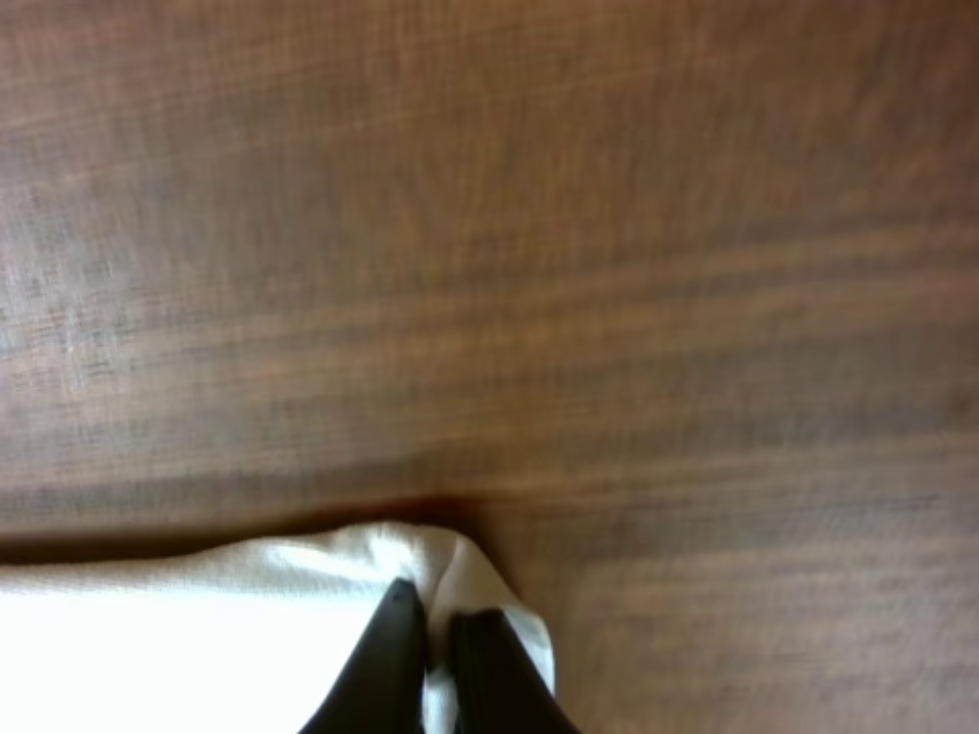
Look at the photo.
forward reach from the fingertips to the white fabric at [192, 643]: 0.9 centimeters
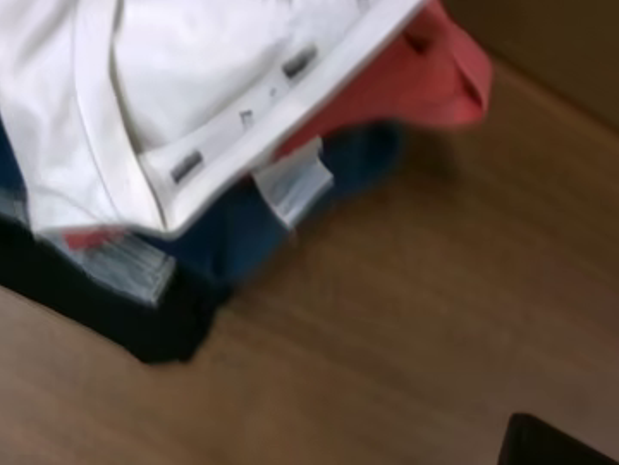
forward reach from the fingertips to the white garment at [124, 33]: 14.0 centimeters
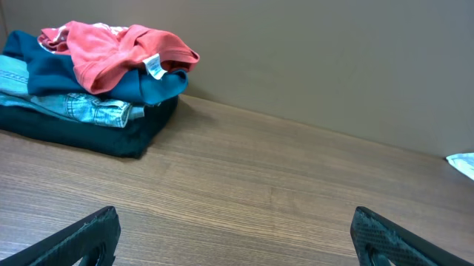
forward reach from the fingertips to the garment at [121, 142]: 24.1 centimeters
